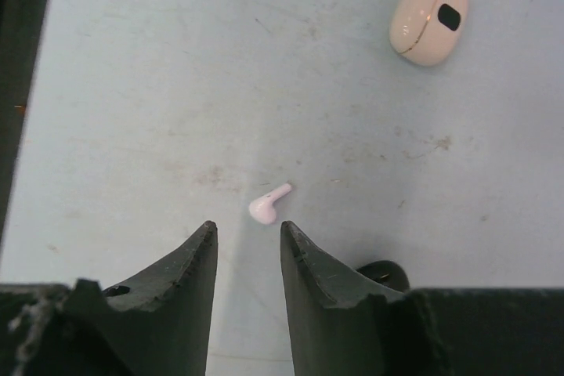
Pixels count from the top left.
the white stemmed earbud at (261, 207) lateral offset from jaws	right by 8 mm
